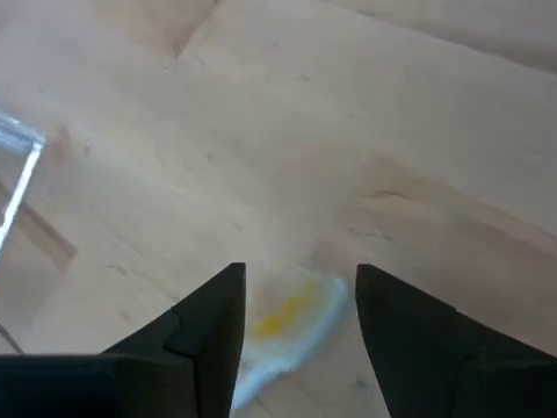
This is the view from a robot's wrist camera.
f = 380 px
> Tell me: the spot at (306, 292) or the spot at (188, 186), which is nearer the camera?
the spot at (306, 292)
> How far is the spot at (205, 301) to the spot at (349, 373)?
54 millimetres
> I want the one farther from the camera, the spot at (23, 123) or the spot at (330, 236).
the spot at (23, 123)
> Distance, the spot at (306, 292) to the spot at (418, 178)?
49 millimetres
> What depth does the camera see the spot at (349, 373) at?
109 millimetres
